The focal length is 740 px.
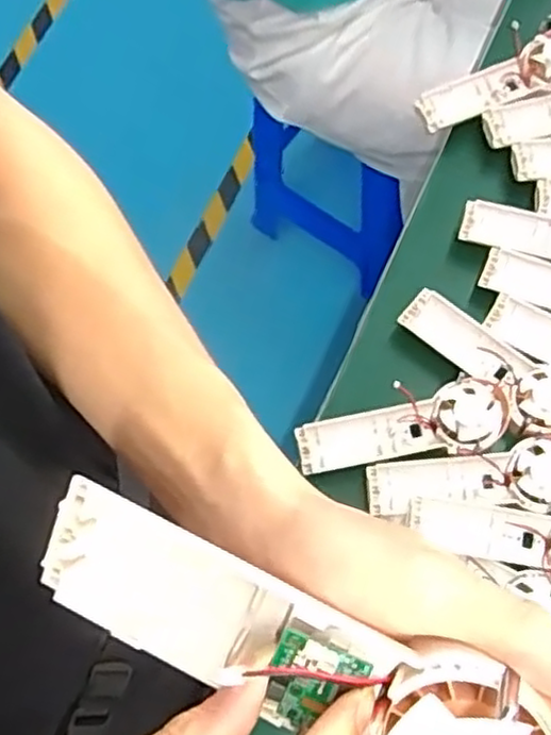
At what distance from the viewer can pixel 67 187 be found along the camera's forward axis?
33.9 cm

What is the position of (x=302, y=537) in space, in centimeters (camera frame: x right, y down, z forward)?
(0.9, 5.3, 22.3)

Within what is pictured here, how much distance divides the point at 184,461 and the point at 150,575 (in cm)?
4.8

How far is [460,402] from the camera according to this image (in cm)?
59.5

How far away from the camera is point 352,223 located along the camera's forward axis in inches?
54.87

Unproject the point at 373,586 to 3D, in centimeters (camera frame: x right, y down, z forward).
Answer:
(2.9, 6.4, 20.6)

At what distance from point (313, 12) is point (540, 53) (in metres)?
0.330

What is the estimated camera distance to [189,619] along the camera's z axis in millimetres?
226

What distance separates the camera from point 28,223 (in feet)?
1.074

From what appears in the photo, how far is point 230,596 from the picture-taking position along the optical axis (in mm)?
221

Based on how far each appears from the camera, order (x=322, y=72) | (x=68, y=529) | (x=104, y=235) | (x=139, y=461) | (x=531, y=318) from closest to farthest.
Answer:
(x=68, y=529) < (x=139, y=461) < (x=104, y=235) < (x=531, y=318) < (x=322, y=72)

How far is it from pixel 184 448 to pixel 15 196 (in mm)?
137

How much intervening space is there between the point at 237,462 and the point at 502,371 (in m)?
0.421

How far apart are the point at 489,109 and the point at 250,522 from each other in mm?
619

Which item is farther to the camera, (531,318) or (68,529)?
(531,318)

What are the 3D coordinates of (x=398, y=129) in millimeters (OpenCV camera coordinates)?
(164, -304, 970)

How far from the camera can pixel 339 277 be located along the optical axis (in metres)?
1.491

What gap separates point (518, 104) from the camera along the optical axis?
2.405ft

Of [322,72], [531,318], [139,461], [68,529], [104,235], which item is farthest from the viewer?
[322,72]

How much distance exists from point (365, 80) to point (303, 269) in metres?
0.630

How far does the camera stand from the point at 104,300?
1.015ft

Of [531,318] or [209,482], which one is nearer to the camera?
[209,482]

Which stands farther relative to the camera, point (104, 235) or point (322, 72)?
point (322, 72)
